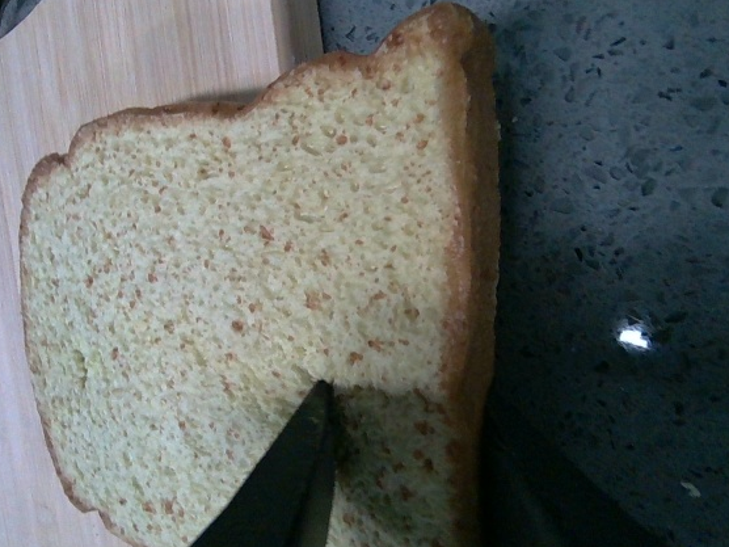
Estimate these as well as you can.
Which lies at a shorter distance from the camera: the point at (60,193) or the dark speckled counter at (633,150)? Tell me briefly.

It looks like the dark speckled counter at (633,150) is nearer.

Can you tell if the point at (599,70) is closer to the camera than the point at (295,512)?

no

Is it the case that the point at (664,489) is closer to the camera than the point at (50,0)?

yes

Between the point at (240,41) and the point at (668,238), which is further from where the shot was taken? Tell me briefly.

The point at (240,41) is the farther one.

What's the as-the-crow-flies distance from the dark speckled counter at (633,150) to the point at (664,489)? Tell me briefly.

Somewhere around 6.0 centimetres.

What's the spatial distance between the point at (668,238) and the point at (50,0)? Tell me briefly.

Straight line: 18.0 centimetres.

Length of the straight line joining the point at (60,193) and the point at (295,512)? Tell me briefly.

roughly 11.0 centimetres

